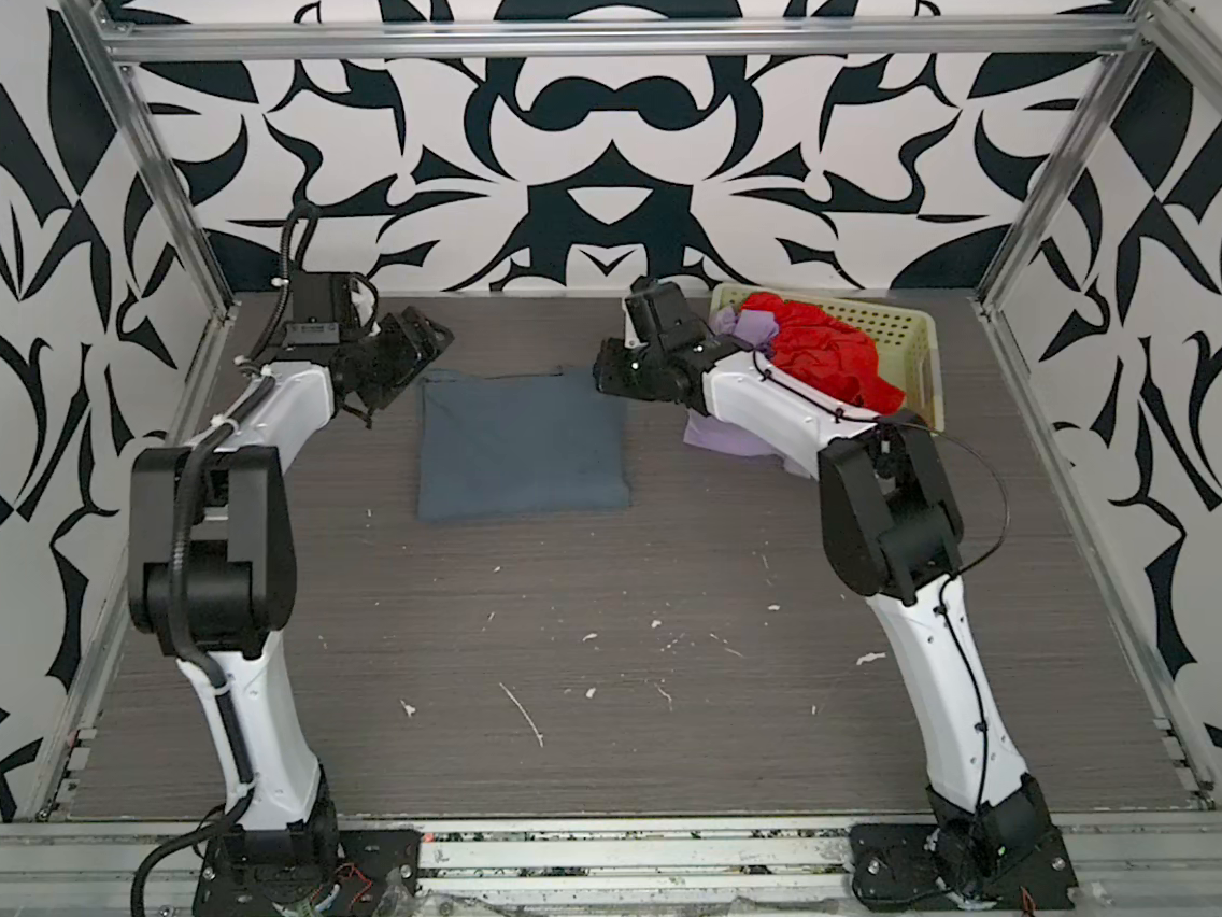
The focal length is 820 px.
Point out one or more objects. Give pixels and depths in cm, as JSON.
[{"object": "aluminium frame", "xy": [70, 872], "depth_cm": 76.9}]
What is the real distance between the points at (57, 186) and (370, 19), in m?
0.396
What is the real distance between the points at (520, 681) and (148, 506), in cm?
46.7
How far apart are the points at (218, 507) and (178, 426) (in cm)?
65.0
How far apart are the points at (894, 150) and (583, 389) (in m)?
0.529
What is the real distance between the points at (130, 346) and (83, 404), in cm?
12.1
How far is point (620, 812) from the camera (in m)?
0.790
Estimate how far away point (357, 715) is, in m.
0.857
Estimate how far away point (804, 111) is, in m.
1.053
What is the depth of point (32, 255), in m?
0.865
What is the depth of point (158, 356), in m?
1.127
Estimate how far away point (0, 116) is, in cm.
81.5
